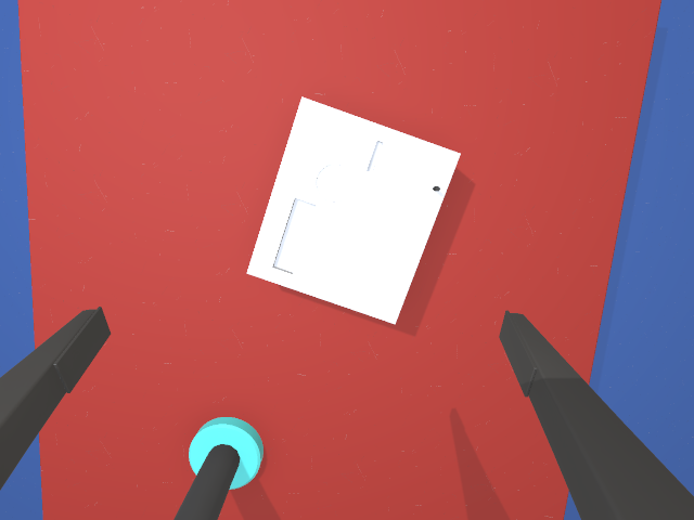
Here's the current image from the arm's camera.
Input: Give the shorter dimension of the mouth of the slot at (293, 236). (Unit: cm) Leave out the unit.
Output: 2
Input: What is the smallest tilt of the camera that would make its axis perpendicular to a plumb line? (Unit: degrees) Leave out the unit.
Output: 80
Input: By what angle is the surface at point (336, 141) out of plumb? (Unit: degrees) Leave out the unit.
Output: 90
